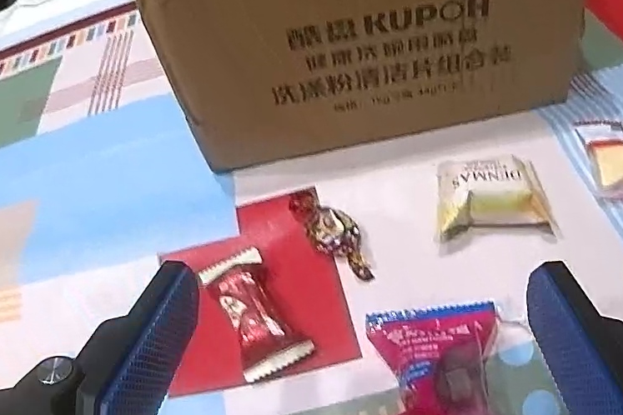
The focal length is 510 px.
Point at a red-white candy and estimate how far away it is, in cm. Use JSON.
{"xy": [257, 325], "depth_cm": 21.7}
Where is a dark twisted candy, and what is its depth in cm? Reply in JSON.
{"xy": [336, 233], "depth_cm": 25.1}
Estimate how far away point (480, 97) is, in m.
0.299
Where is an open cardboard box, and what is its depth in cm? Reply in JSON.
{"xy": [369, 0], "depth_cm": 23.9}
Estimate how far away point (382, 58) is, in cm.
26.5
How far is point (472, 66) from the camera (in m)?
0.280
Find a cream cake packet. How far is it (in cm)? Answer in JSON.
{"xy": [490, 200], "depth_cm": 24.3}
